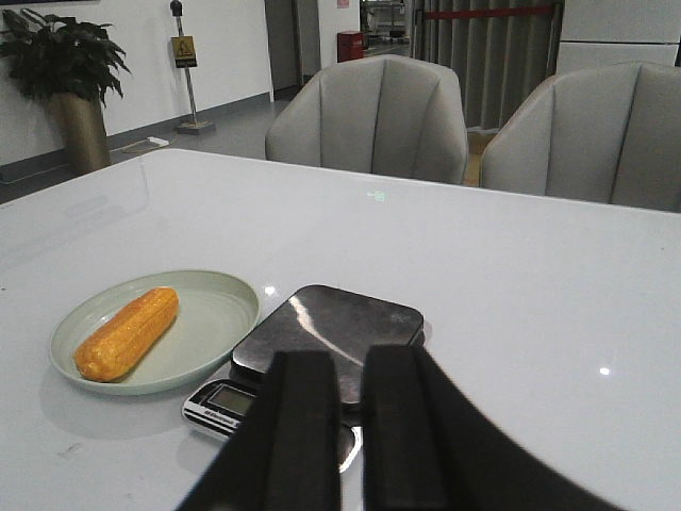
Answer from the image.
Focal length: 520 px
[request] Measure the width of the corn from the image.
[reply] 1.8 inches.
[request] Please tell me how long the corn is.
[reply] 4.8 inches.
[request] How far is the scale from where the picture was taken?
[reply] 18.8 inches.
